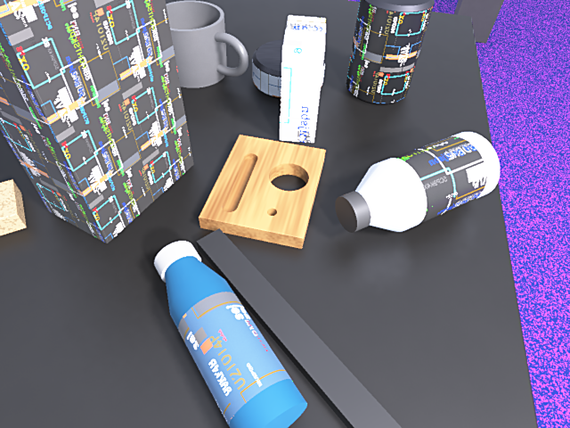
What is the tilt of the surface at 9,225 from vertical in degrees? ~0°
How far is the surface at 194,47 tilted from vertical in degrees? ~1°
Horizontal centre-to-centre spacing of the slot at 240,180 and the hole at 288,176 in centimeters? ~4.3 centimeters
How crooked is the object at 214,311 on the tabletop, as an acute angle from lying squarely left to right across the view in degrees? ~56°
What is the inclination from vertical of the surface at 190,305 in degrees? ~62°
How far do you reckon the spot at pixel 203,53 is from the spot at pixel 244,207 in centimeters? ~21.4 centimeters
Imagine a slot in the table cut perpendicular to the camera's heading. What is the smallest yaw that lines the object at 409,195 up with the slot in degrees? ~28°
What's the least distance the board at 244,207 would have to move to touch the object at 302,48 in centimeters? ~1.8 centimeters
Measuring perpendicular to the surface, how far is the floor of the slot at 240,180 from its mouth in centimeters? ~0.7 centimeters
